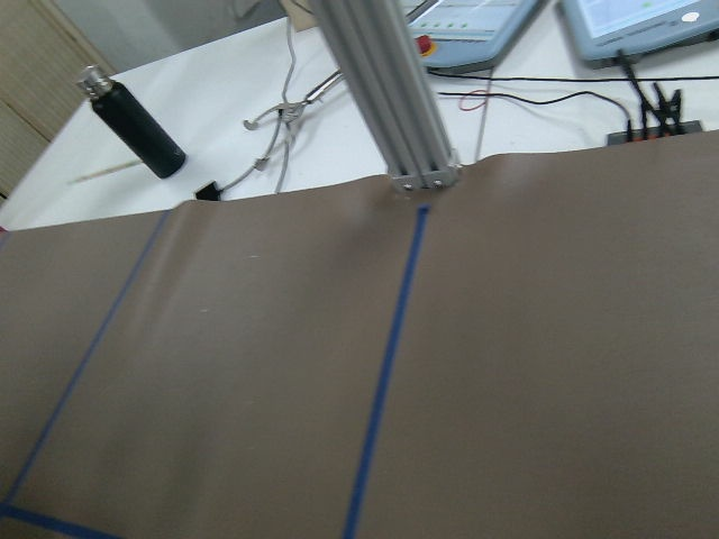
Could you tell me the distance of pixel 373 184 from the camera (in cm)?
58.2

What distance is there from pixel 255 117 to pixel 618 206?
2.407 ft

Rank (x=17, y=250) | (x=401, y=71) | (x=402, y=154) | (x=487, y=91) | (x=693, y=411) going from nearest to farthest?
(x=693, y=411) < (x=401, y=71) < (x=402, y=154) < (x=487, y=91) < (x=17, y=250)

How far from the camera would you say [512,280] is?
1.444 ft

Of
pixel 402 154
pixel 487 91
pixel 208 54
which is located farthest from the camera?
pixel 208 54

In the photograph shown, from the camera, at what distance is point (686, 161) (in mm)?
435

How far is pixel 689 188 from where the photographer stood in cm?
42.0

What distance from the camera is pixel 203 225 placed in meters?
0.677

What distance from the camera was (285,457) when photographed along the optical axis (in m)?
0.435

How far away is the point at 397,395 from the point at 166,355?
0.920ft

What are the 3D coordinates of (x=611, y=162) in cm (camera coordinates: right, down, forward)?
(22.6, -9.5, 46.5)

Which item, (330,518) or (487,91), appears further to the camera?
(487,91)

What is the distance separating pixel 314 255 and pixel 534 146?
319mm

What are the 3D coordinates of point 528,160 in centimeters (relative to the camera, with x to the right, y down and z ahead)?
(16.5, -10.5, 50.6)

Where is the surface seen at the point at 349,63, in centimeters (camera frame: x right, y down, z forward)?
(-0.8, -17.4, 44.1)

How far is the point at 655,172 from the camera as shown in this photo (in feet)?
1.447

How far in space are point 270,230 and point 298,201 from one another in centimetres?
4.9

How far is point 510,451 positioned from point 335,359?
173 millimetres

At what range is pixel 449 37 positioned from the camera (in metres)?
0.820

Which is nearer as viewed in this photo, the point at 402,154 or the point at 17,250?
the point at 402,154

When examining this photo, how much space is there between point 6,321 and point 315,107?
0.594 metres

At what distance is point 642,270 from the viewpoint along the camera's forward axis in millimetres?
398

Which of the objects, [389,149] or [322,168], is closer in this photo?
[389,149]
